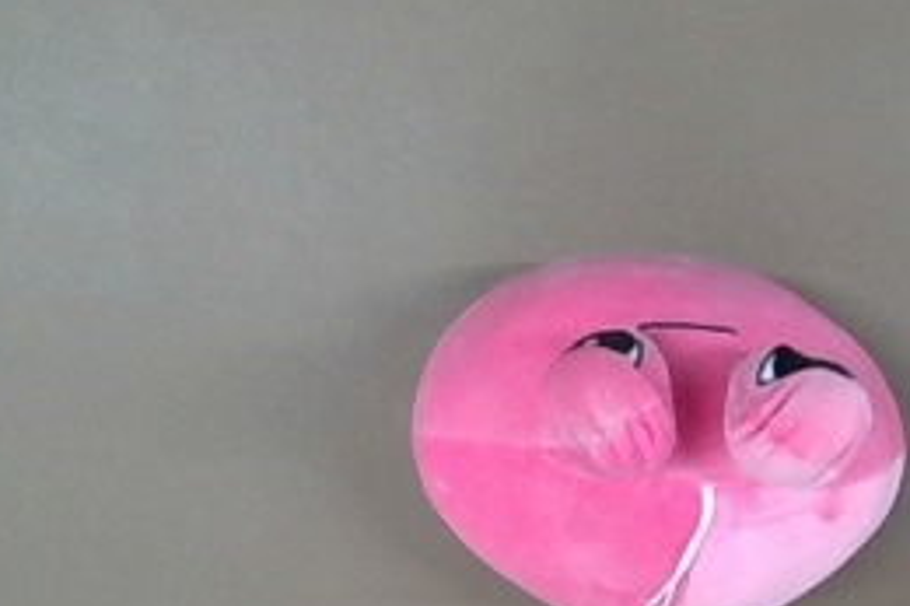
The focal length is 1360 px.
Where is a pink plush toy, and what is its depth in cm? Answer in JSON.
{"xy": [659, 439], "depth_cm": 42.0}
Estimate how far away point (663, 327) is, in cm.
48.1
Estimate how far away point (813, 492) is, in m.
0.476
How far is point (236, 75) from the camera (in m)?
0.581
